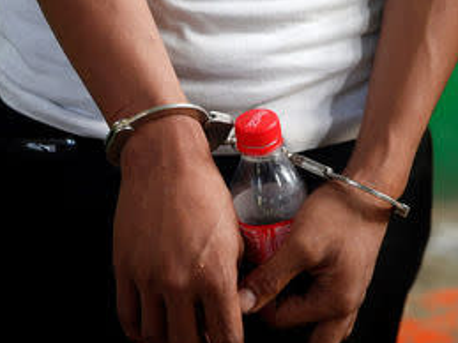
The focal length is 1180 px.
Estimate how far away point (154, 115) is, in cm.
84.3
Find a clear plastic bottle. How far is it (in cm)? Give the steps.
Location: (264, 184)
Edges: (260, 110), (267, 259)
Size in the image = √((267 − 260)² + (259 − 110)²) = 149 px
True size ≈ 11.5 cm
Depth = focal length × true size ÷ size in the image = 1180 × 11.5 ÷ 149 = 91.1 cm
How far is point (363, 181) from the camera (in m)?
0.90
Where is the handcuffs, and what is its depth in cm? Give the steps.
Location: (227, 138)
Edges: (117, 121), (407, 205)
Size in the image = √((407 − 117)² + (205 − 121)²) = 302 px
True size ≈ 22.5 cm
Depth = focal length × true size ÷ size in the image = 1180 × 22.5 ÷ 302 = 87.9 cm
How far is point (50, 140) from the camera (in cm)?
92.6
